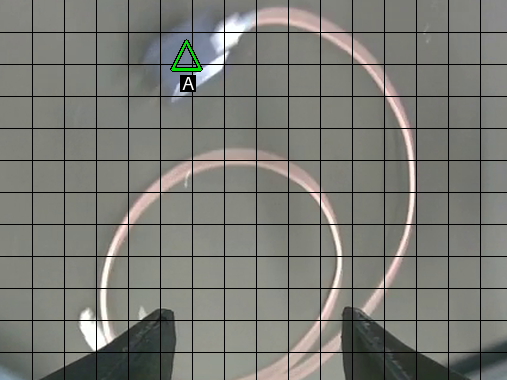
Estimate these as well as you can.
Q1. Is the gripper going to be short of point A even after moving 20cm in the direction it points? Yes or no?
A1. no

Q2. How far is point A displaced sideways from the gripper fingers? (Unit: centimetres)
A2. 3.9cm to the left

